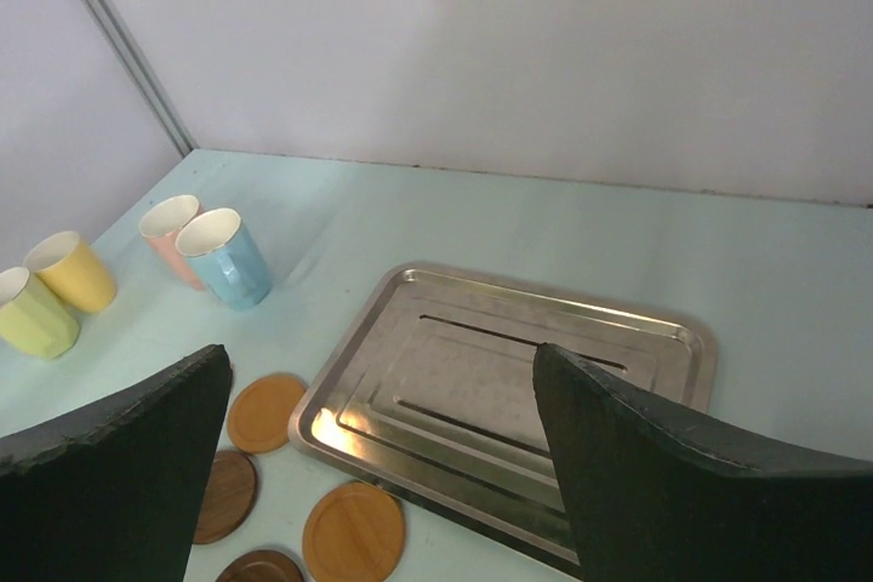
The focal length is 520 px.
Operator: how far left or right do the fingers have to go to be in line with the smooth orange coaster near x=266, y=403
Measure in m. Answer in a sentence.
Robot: The lateral move that lines the hand up with the smooth orange coaster near x=266, y=403 is 0.124 m left.
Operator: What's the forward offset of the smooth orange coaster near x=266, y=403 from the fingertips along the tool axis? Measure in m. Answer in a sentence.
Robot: The forward distance from the fingertips along the gripper's pointing direction to the smooth orange coaster near x=266, y=403 is 0.180 m.
